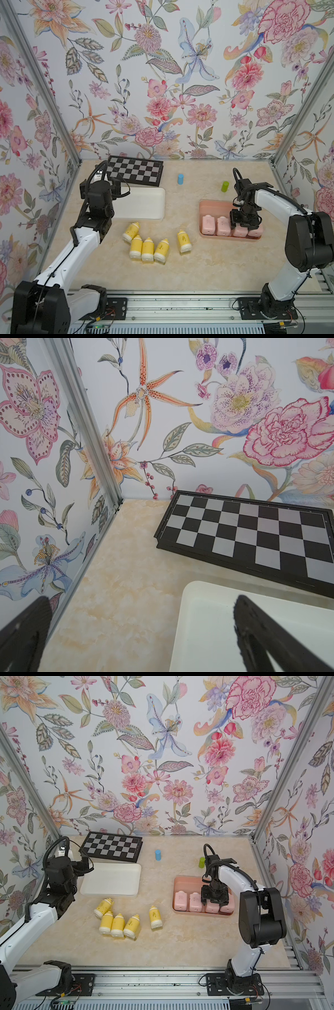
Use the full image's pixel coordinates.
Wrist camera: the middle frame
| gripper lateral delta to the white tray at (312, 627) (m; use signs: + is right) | 0.244 |
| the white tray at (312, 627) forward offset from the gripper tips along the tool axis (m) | 0.101 |
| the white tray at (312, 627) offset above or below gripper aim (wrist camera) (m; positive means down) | 0.186 |
